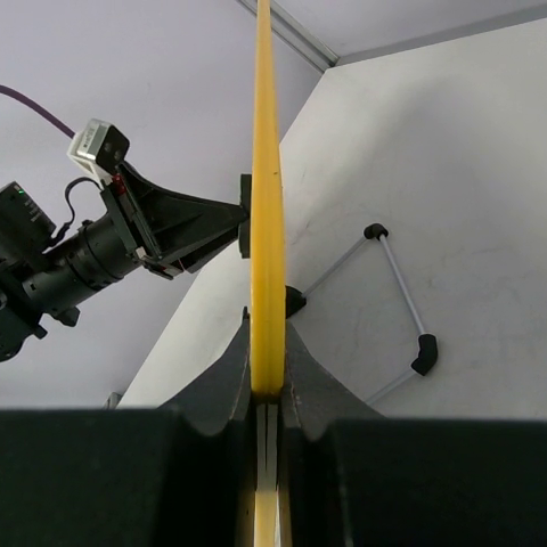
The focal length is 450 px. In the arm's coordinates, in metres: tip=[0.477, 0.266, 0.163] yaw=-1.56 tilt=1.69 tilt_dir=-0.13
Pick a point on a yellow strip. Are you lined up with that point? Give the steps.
Yellow strip: at (266, 227)
Where the gripper would land if lowered vertically: (513, 465)
Gap right in the image ~ 0.044 m, ignoring height (the point only appears left of the landing spot because of the viewpoint)
Gap up in the image ~ -0.021 m, ignoring height (the point only appears above the landing spot because of the viewpoint)
Image right, in the arm's axes = (cos(yaw), sin(yaw)) = (cos(-1.56), sin(-1.56)) = (0.011, -1.000)
Image up, in the arm's axes = (-sin(yaw), cos(yaw)) = (1.000, 0.011)
Move = gap right * image right + gap up * image up = 0.044 * (0.011, -1.000) + (-0.021) * (1.000, 0.011) = (-0.021, -0.044) m
Target = tip + move = (0.477, 0.266) + (-0.021, -0.044) = (0.456, 0.222) m
Distance to move = sqrt((-0.021)**2 + (-0.044)**2) = 0.049 m
Lined up (within 0.02 m)? 0.049 >= 0.02, so no
